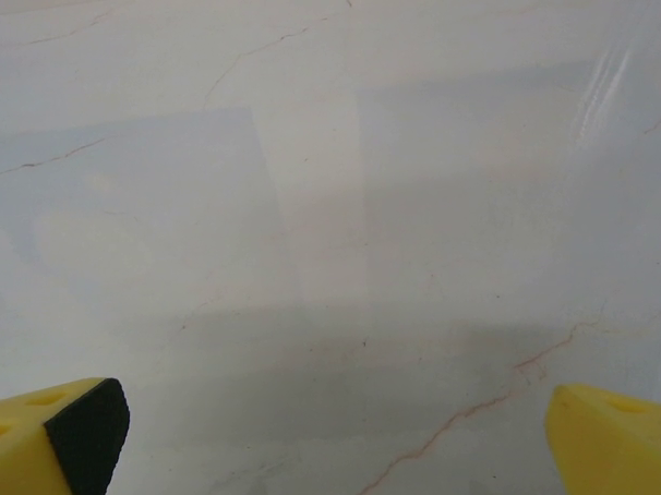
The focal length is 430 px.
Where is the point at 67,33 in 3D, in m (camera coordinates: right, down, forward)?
(-0.220, -0.179, 0.353)

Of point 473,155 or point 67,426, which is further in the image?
point 473,155

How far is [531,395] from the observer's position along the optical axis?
0.14 metres

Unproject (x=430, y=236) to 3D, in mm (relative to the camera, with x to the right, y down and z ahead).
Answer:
(44, -5, 190)

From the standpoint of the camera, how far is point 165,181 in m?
0.23

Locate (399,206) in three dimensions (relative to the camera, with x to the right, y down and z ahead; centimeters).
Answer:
(3.3, -1.9, 20.3)

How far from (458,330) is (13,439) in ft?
0.45

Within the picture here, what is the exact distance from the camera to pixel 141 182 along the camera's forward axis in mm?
231

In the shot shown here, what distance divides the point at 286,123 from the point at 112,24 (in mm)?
220

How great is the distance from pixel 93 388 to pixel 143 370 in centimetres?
8.7

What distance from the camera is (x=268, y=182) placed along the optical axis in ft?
0.73

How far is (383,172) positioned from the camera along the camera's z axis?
0.714 ft

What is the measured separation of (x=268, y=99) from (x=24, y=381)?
0.20 metres

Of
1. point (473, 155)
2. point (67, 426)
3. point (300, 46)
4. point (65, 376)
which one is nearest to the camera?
point (67, 426)

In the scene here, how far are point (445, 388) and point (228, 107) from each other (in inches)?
8.16

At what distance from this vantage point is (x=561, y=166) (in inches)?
8.22

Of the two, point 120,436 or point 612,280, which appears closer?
point 120,436

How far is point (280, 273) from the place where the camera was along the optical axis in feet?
0.61

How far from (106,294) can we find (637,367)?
0.690 feet

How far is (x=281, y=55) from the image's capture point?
0.30m

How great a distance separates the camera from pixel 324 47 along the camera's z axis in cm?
29.9

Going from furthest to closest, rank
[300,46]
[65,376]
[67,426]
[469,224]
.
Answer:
1. [300,46]
2. [469,224]
3. [65,376]
4. [67,426]

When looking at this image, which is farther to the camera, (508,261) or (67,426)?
(508,261)
